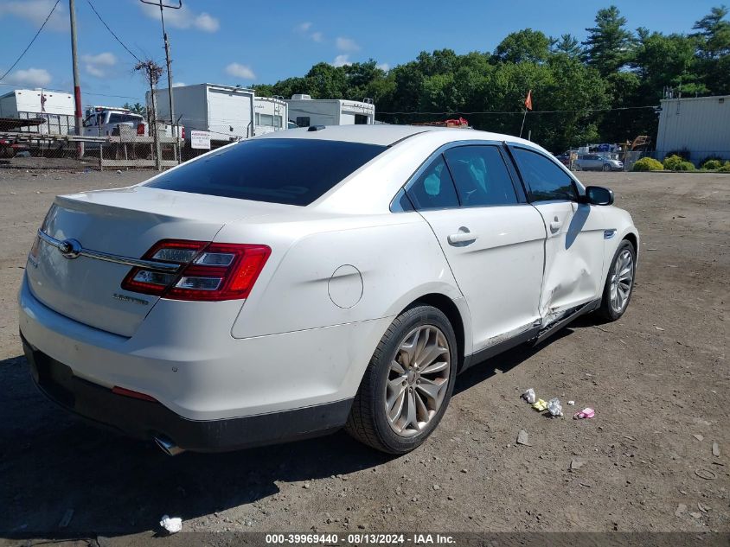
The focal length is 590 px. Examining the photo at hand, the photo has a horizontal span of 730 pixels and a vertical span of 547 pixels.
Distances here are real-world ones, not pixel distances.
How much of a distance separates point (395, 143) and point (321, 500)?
75.1 inches

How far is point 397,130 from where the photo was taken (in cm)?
364

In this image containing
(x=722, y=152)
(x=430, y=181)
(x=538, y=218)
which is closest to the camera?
(x=430, y=181)

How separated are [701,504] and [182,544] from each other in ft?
7.63

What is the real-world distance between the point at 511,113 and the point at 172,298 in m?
68.2

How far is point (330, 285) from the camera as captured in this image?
251 cm

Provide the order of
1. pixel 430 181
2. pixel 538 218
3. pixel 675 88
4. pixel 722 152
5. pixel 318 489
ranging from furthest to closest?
pixel 675 88 > pixel 722 152 > pixel 538 218 > pixel 430 181 > pixel 318 489

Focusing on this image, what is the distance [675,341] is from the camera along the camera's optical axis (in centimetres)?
496

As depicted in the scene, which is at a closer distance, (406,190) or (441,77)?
(406,190)

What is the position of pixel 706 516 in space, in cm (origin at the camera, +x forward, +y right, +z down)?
(267, 154, 109)

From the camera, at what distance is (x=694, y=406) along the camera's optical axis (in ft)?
12.4

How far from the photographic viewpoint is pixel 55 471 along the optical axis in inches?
112

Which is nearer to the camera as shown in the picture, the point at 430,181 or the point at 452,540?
the point at 452,540

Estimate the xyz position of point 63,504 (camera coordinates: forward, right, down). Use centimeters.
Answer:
(260, -132, 101)

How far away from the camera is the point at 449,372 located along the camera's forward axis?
3.23 m

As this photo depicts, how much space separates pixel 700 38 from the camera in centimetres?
7346

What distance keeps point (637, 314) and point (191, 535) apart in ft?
15.5

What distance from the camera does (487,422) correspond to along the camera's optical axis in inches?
137

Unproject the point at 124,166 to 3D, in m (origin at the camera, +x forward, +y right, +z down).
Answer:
(20.98, -8.48, -3.79)

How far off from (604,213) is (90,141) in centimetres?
2143

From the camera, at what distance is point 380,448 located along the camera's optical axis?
2932mm

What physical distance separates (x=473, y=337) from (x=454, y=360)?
0.21m

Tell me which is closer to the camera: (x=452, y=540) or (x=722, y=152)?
(x=452, y=540)
